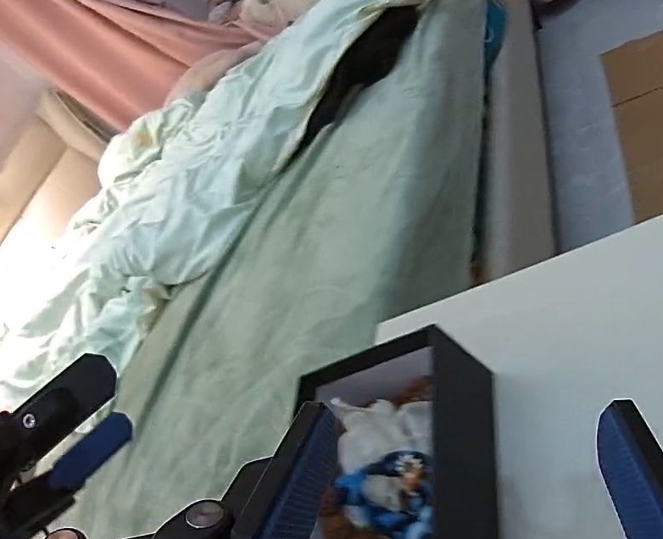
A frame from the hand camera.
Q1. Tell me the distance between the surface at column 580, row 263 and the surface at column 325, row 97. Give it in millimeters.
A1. around 540 millimeters

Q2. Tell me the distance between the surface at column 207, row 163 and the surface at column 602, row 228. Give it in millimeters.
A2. around 742 millimeters

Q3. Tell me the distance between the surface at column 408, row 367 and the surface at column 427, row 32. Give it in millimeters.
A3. around 613 millimeters

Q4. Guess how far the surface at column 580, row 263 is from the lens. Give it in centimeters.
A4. around 27.5 centimeters

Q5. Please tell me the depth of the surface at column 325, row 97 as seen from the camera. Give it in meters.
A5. around 0.730 meters

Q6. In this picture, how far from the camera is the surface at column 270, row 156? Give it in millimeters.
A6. around 749 millimeters

